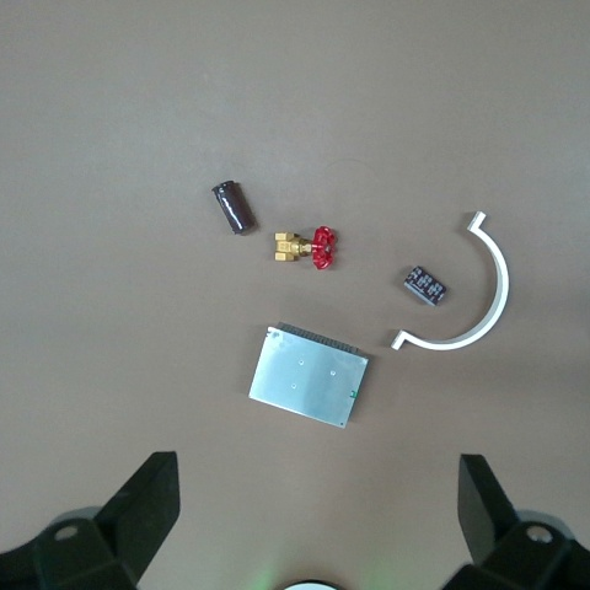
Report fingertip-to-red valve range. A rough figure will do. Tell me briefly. About 0.42 metres straight-line.
